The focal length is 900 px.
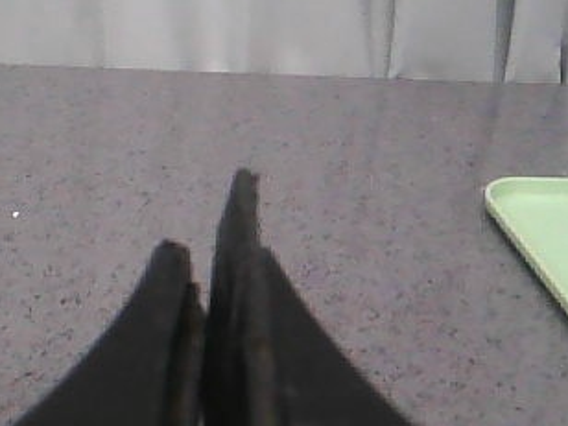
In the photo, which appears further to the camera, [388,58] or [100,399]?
[388,58]

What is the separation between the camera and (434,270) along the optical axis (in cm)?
52.2

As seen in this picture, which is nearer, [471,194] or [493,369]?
[493,369]

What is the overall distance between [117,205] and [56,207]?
37 mm

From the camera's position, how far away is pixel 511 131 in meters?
0.73

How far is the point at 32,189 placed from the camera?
0.57m

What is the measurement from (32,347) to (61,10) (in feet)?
1.37

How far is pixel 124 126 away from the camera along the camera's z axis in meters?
0.67

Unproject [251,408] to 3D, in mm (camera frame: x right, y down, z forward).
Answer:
(-3, 18, 87)

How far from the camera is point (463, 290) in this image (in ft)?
1.66

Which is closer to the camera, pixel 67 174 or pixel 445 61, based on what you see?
pixel 67 174

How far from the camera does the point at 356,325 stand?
465mm

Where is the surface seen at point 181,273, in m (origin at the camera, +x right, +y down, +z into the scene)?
(-0.013, 0.008, 0.115)

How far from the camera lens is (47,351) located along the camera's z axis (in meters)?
0.42

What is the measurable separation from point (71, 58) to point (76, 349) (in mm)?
418

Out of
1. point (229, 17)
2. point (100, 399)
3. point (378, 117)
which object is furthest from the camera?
point (229, 17)

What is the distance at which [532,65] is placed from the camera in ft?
2.78

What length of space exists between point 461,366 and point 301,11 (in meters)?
0.43

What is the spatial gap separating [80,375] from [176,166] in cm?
53.6

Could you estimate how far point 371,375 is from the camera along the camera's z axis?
1.414ft

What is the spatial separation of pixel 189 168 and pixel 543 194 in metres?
0.24

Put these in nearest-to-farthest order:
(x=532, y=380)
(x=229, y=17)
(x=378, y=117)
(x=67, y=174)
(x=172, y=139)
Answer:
(x=532, y=380) < (x=67, y=174) < (x=172, y=139) < (x=378, y=117) < (x=229, y=17)

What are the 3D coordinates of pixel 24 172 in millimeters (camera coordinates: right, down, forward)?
(-170, -26, 587)
